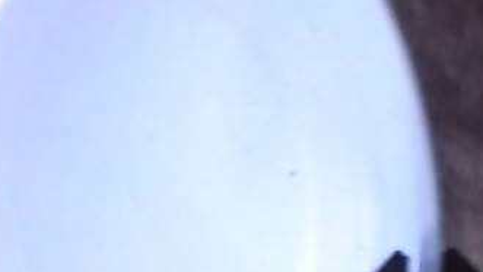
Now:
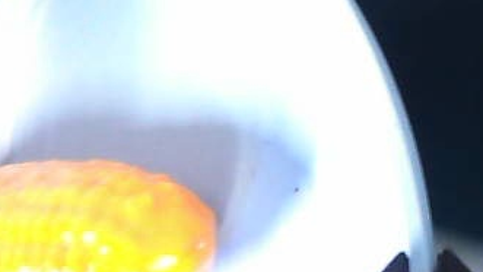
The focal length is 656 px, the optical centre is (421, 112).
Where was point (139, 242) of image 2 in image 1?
out of view
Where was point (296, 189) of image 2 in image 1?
moved
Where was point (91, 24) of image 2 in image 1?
out of view
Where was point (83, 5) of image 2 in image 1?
out of view
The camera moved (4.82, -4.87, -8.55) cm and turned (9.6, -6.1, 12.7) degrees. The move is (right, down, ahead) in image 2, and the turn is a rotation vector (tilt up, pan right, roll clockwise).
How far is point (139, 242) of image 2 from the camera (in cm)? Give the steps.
In image 1: out of view, so can't triangulate
Depth by eye ~ 14.3 cm
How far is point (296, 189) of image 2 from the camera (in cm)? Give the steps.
In image 1: it moved, so can't triangulate
Depth by eye ~ 15.0 cm
